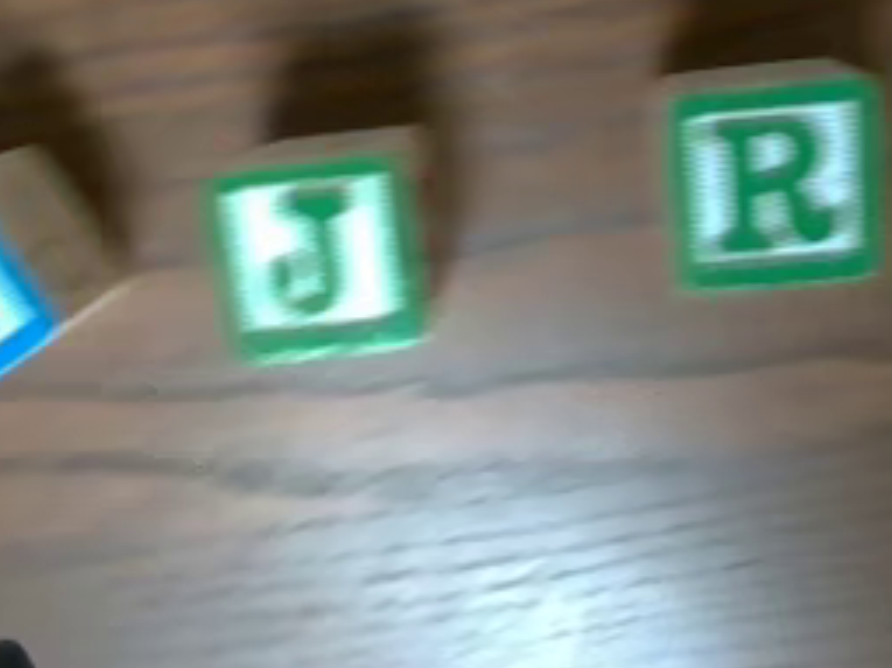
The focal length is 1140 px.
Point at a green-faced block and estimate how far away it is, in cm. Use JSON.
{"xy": [778, 124], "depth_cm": 16.2}
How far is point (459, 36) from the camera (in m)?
0.19
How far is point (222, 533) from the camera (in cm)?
21.9
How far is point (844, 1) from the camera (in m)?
0.19
